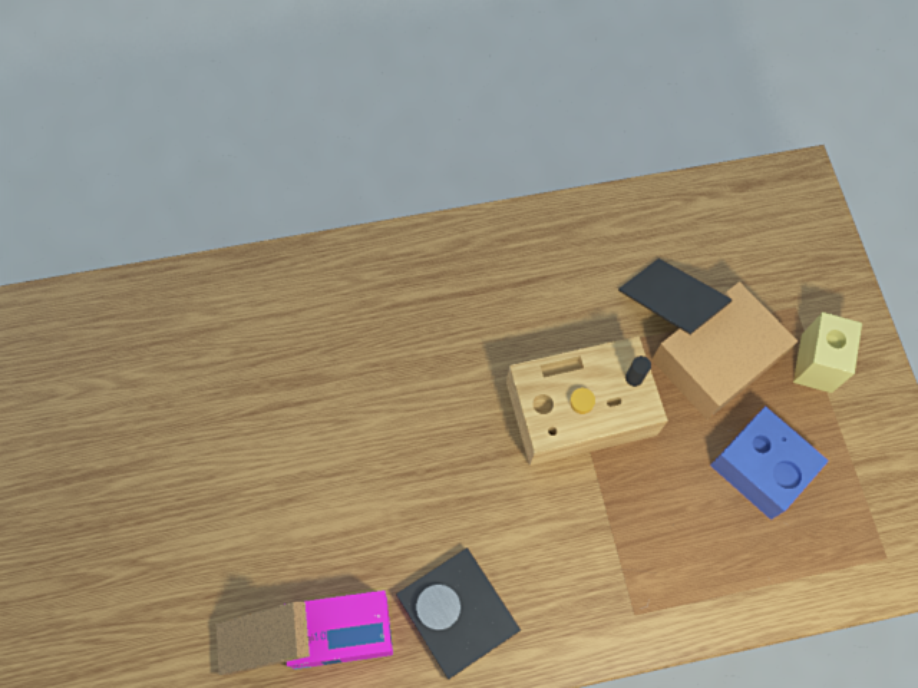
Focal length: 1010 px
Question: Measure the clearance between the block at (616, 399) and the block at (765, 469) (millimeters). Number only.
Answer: 67

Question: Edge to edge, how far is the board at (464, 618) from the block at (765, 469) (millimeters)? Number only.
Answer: 279

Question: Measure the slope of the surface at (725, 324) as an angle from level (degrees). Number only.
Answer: 0

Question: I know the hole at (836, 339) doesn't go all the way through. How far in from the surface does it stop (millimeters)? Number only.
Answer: 16

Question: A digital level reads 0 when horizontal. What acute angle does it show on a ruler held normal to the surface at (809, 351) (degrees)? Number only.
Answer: 1

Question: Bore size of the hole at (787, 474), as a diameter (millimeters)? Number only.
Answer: 31

